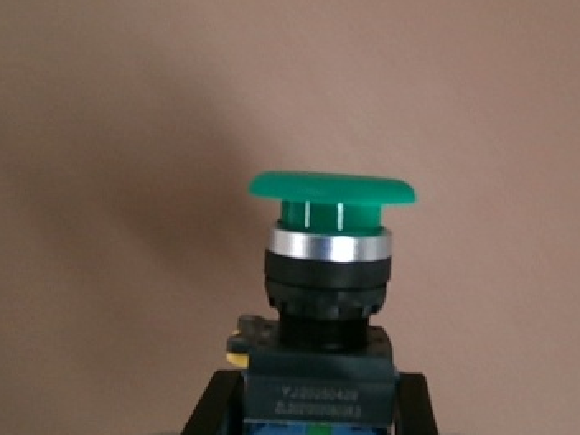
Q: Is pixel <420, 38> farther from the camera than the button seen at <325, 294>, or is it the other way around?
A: pixel <420, 38>
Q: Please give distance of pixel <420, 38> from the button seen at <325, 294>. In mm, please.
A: 211 mm
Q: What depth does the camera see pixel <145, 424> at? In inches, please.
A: 13.1 in
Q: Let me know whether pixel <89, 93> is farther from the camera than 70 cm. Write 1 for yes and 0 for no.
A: 0
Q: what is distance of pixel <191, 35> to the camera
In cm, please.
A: 31.0 cm
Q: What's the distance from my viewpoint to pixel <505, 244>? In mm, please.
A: 328 mm
